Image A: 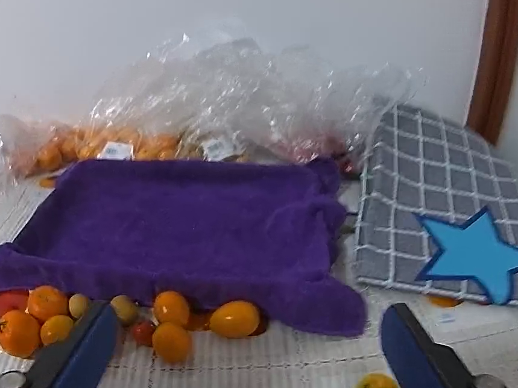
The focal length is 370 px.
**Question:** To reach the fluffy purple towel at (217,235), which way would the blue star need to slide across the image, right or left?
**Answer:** Left

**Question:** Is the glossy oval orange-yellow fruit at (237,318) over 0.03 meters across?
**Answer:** Yes

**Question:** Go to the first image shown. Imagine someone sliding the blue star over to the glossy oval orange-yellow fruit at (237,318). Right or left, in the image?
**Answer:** Left

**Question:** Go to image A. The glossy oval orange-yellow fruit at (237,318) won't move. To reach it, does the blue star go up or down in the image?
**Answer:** Down

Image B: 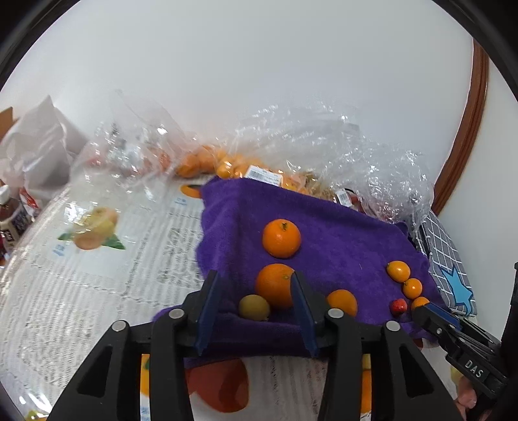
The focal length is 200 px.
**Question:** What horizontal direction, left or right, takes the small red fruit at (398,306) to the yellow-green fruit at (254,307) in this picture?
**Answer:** Left

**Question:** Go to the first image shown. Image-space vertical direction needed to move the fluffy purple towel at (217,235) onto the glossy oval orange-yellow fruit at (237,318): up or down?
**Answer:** Down

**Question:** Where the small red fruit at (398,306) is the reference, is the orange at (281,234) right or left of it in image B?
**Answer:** Left

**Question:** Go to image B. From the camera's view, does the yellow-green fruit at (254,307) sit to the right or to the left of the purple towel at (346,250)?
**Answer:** Left

